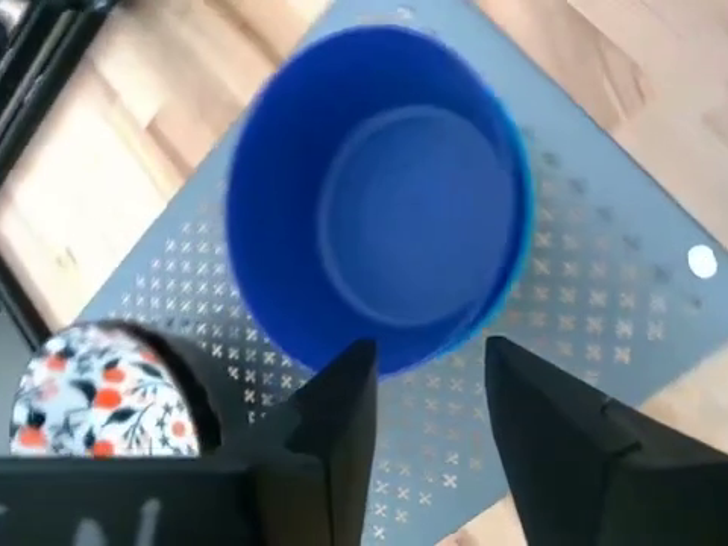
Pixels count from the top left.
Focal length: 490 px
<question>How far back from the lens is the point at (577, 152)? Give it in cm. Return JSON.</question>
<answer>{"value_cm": 19.8}</answer>
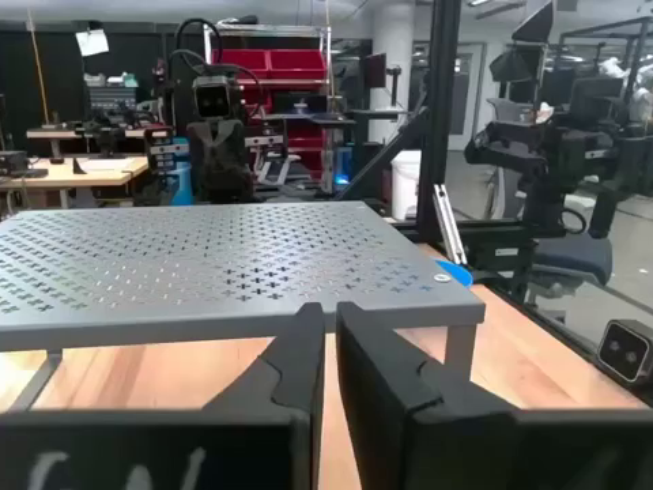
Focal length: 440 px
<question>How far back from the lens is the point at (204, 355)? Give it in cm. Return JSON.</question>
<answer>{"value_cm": 44.3}</answer>
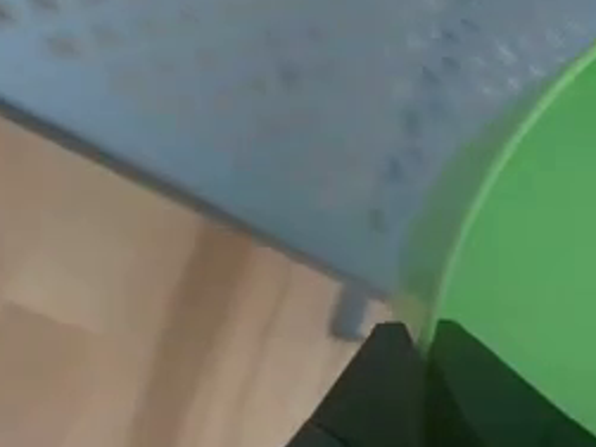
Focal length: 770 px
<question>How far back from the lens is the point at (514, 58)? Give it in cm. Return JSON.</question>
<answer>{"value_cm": 25.5}</answer>
